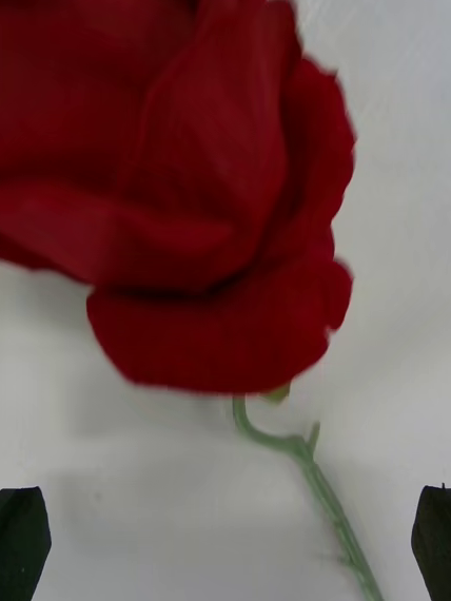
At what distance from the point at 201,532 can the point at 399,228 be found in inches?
5.07

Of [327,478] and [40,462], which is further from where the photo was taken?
[327,478]

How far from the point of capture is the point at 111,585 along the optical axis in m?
0.148

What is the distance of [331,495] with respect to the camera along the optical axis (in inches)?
6.22

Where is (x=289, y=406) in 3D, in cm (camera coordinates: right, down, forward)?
(2.2, 3.7, 14.5)

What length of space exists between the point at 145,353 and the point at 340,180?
49mm

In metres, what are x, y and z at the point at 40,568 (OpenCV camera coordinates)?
(-0.046, 0.066, 0.102)

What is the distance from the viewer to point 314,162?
7.8 cm

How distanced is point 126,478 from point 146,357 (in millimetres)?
88

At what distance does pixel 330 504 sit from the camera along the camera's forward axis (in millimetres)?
159

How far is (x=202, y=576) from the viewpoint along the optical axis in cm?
15.5

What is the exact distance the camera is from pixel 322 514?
0.159 metres

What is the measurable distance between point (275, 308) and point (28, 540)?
0.267 ft

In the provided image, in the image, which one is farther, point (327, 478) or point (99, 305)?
point (327, 478)

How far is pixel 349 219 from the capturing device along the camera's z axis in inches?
5.25

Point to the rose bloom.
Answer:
(172, 169)

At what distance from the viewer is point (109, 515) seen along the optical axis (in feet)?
0.463
